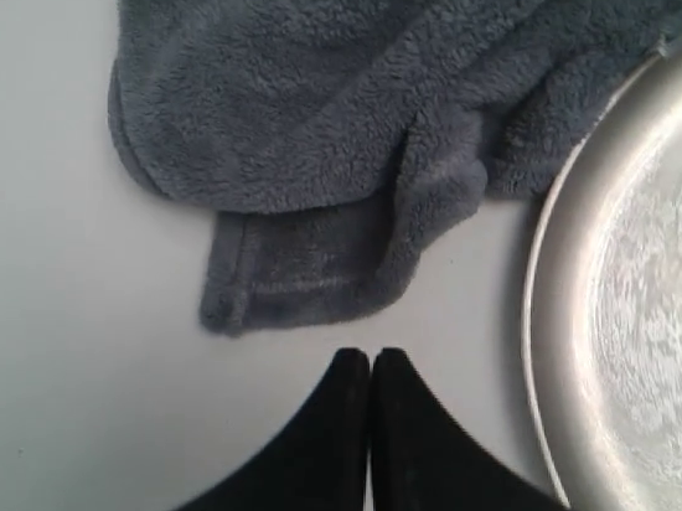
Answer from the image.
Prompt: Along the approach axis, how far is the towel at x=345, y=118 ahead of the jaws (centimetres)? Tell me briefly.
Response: Roughly 10.6cm.

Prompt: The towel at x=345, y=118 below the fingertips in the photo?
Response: No.

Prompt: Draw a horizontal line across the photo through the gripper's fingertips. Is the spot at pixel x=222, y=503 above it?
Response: No.

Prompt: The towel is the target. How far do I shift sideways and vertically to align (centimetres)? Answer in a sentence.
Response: The offset is 0.6cm to the left and 4.5cm up.

